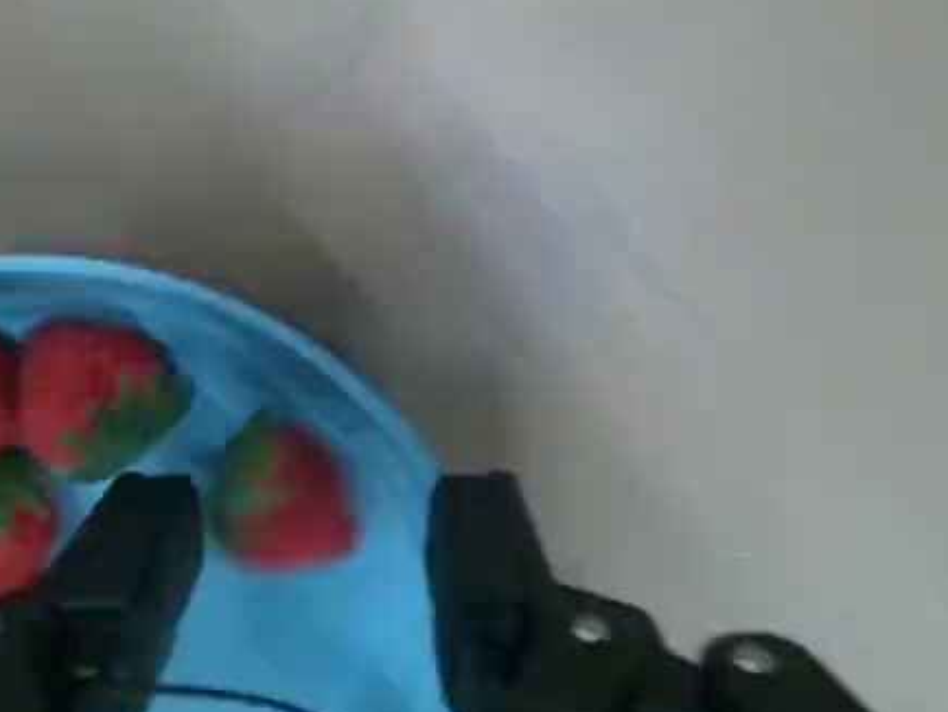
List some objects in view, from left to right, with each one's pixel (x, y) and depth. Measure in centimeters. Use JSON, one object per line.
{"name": "red strawberry", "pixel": [95, 397], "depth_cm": 16.5}
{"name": "red strawberry", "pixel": [279, 500], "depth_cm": 18.1}

